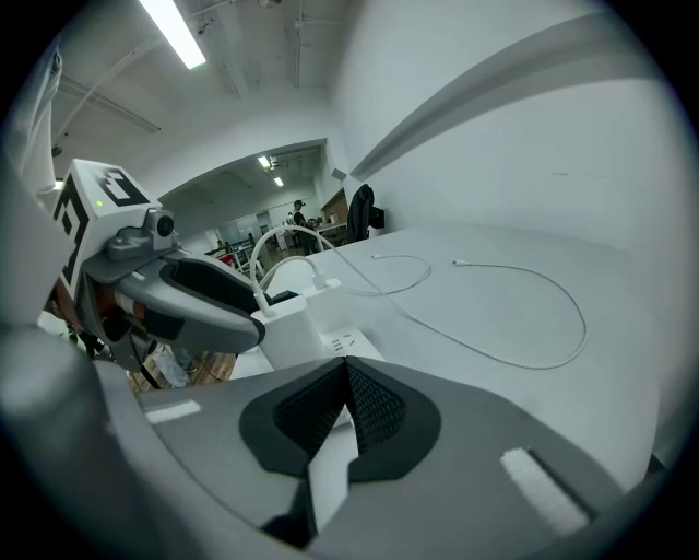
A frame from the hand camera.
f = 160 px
What's the z-distance of the surface at (x=486, y=212) from the camera? (Unit: m)
=> Roughly 0.741 metres
Tell me the distance between the surface at (x=486, y=212) and the surface at (x=233, y=228). (Unit: m)
=> Roughly 6.298 metres
Estimate, in the real 3D scene, the distance from the surface at (x=413, y=277) to the surface at (x=271, y=331). (Unit: m)
=> Roughly 0.305 metres
